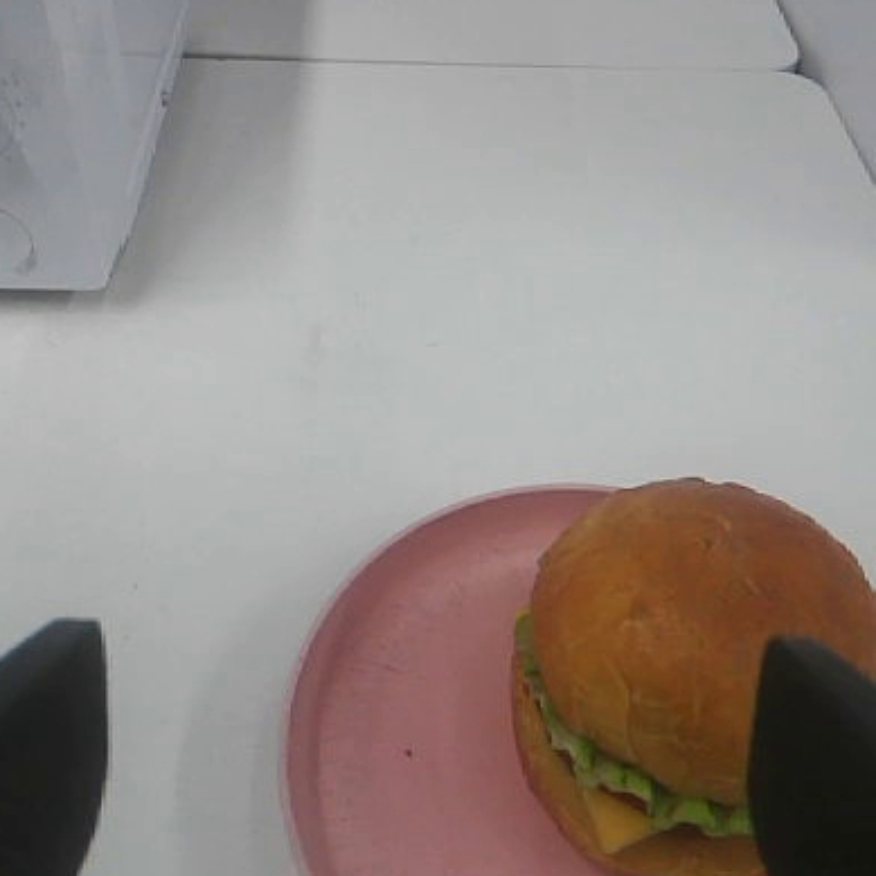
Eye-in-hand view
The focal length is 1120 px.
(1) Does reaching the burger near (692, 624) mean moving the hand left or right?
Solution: right
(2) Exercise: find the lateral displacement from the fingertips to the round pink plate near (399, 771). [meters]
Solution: 0.011 m left
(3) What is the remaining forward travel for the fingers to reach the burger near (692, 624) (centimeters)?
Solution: 16.0 cm
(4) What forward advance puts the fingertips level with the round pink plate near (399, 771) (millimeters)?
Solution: 203 mm
